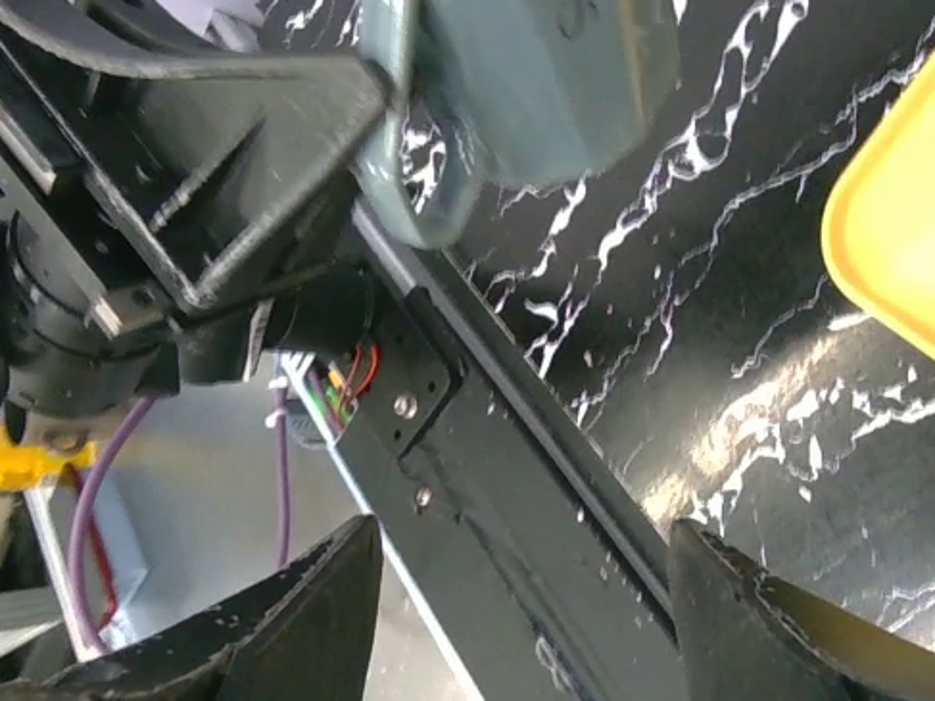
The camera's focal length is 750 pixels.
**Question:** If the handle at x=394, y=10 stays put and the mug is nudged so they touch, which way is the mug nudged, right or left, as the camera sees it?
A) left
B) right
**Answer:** A

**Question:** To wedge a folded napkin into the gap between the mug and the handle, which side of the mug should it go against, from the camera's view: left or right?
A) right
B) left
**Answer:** B

